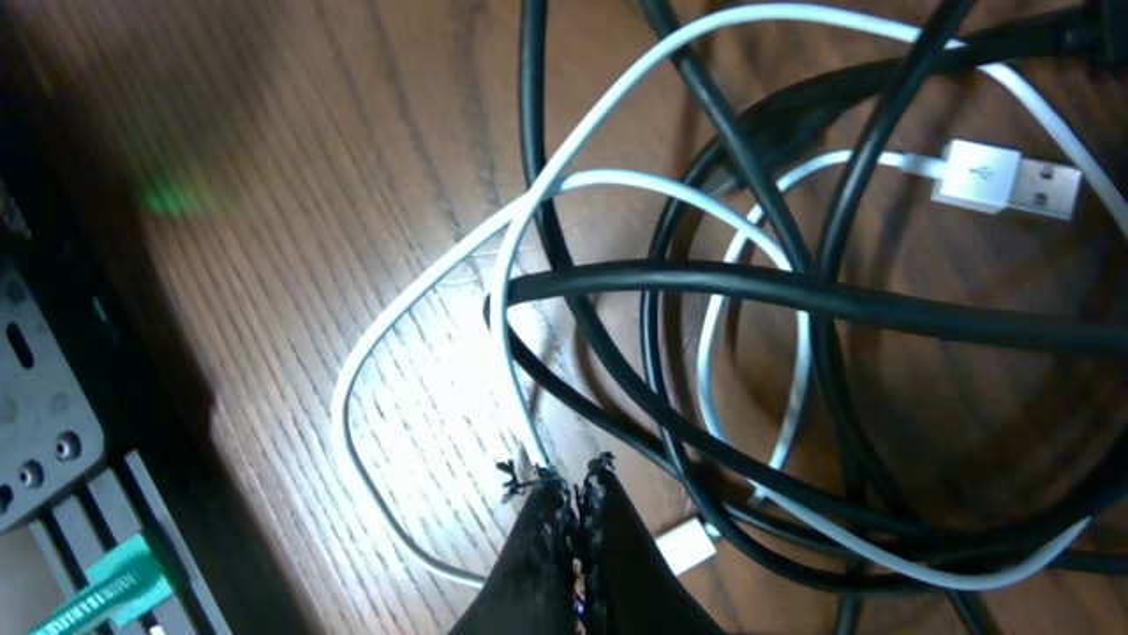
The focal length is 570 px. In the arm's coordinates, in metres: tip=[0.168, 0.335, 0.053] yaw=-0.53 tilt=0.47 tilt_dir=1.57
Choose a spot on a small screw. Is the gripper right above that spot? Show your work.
Small screw: pixel (67, 448)
Where the gripper would land: (615, 442)
Offset right in the image ≈ -0.161 m
Offset up in the image ≈ -0.008 m
Image right, in the arm's axes = (cos(yaw), sin(yaw)) = (cos(-0.53), sin(-0.53)) = (0.863, -0.506)
Image up, in the arm's axes = (-sin(yaw), cos(yaw)) = (0.506, 0.863)
Move = offset right × image right + offset up × image up = -0.161 × (0.863, -0.506) + (-0.008) × (0.506, 0.863) = (-0.143, 0.075) m
New position = tip + move = (0.168, 0.335) + (-0.143, 0.075) = (0.025, 0.410) m
Length of the move = √((-0.143)² + 0.075²) = 0.161 m
Lined up (within 0.02 m)? 0.161 ≥ 0.02, so no
